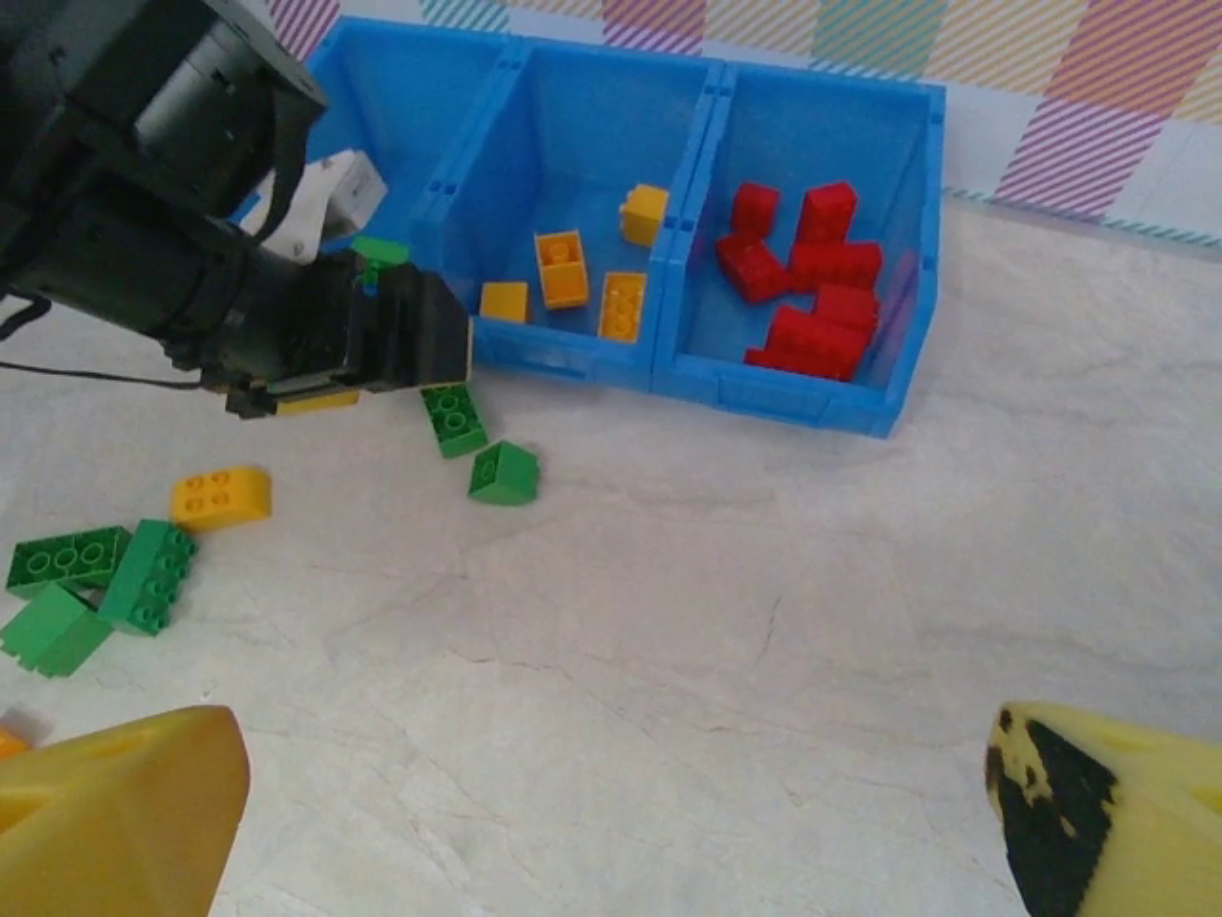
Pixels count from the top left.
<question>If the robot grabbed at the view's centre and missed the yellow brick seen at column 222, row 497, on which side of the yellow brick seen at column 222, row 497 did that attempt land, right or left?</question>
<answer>right</answer>
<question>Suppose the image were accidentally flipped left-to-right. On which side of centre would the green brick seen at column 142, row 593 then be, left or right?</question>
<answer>right</answer>
